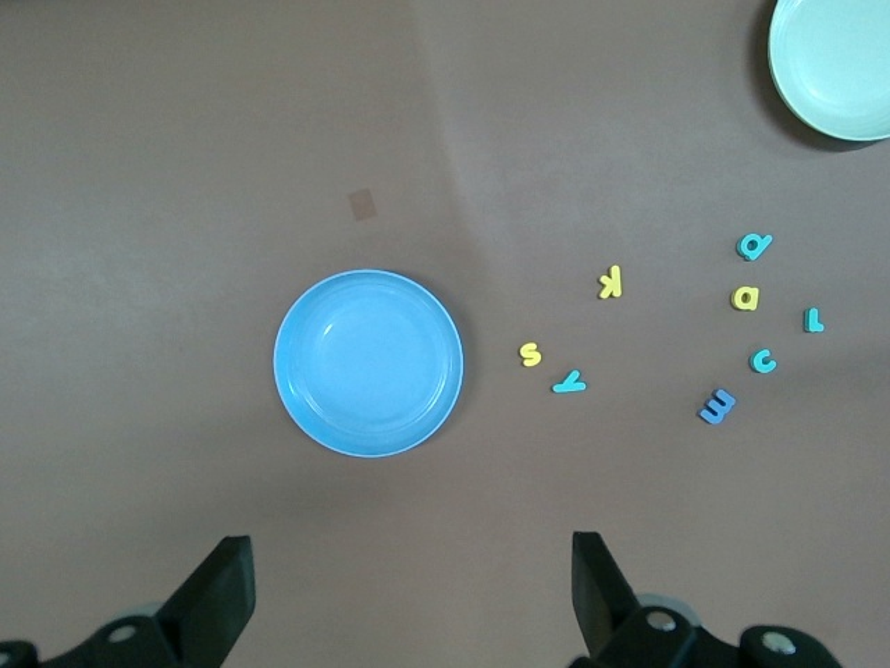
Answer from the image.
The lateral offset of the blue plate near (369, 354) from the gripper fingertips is 0.076 meters to the left.
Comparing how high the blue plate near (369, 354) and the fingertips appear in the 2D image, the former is higher.
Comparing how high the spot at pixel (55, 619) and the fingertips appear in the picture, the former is lower.
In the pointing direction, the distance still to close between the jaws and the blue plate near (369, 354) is 0.418 meters.
